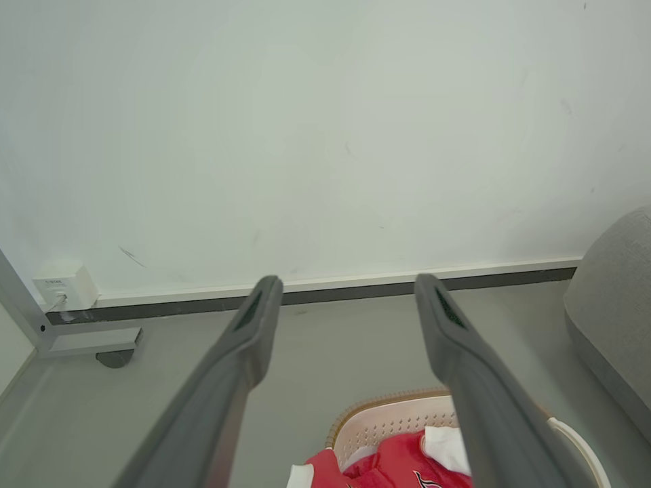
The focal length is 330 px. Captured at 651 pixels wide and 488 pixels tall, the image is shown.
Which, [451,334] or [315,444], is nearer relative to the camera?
[451,334]

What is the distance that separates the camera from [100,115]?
22.76 inches

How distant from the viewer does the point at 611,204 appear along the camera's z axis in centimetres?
73.6

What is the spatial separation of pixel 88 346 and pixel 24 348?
102mm

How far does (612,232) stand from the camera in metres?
0.51

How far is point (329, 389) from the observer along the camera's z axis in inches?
24.32

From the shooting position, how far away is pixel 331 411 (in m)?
0.58

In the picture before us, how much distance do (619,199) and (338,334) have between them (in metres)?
0.73

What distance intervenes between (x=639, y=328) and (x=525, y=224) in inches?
13.75

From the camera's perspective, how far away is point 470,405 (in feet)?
0.22

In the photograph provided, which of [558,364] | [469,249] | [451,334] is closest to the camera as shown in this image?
[451,334]

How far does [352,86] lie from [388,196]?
8.83 inches

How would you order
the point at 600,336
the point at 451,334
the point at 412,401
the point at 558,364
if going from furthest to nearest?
the point at 558,364
the point at 600,336
the point at 412,401
the point at 451,334

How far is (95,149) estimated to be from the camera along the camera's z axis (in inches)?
23.87

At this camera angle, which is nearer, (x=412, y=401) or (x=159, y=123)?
(x=412, y=401)

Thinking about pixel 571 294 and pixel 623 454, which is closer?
pixel 623 454

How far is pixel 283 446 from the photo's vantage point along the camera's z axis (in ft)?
1.74

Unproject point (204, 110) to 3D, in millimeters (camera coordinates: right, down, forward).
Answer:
(-207, -229, 585)

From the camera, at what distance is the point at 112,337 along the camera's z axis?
65.7cm

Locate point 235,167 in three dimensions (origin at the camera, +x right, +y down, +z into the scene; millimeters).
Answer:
(-168, -145, 640)

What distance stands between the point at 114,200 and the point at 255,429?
0.51 metres

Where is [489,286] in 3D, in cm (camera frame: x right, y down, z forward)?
(43.2, 11.1, 83.8)

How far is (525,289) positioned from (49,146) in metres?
1.07
